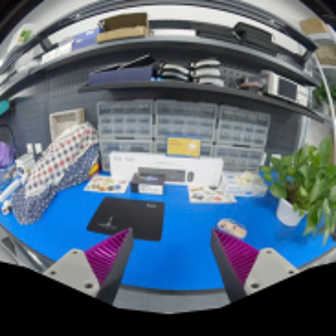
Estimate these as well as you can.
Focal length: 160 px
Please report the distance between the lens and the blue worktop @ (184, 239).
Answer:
~18.6 inches
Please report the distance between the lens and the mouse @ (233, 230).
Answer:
~19.0 inches
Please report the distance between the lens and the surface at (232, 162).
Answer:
~30.7 inches
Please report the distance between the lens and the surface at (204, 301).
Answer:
~32.8 inches
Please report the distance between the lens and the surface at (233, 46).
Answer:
~19.6 inches
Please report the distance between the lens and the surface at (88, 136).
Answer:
~31.4 inches
